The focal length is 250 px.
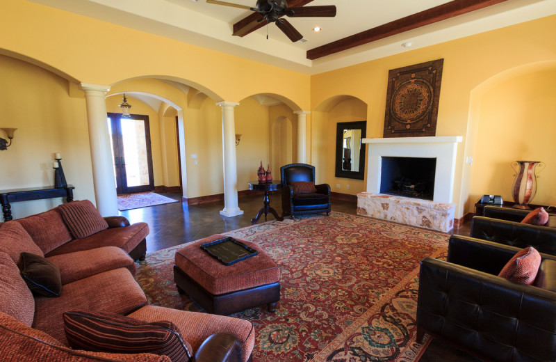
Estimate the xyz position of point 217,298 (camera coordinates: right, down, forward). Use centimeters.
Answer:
(-50, 98, 210)

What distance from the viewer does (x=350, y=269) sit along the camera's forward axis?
3160mm

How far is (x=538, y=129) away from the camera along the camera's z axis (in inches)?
178

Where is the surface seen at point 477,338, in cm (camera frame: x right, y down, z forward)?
(129, 102, 164)

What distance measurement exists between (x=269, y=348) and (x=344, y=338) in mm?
609

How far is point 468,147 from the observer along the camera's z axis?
473cm

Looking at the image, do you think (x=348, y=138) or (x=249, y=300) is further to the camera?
(x=348, y=138)

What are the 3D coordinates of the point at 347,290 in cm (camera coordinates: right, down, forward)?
(74, 117, 270)

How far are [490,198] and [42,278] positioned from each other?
240 inches

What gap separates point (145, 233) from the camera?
3.37 m

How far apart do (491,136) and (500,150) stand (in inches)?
12.4

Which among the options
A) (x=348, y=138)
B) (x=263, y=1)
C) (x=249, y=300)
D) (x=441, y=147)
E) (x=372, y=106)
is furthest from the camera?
(x=348, y=138)

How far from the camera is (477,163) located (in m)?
5.27

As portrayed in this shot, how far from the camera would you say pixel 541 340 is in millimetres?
1412

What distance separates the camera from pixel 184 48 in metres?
4.64

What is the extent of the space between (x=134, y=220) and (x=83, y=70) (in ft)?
9.71

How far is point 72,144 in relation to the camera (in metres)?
5.05

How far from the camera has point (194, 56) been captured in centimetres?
479

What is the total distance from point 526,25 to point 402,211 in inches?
135

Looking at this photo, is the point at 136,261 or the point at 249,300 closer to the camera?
the point at 249,300

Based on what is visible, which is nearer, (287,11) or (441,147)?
(287,11)

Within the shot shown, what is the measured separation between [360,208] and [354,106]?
9.55 ft

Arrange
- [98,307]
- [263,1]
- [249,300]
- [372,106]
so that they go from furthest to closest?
[372,106] → [263,1] → [249,300] → [98,307]
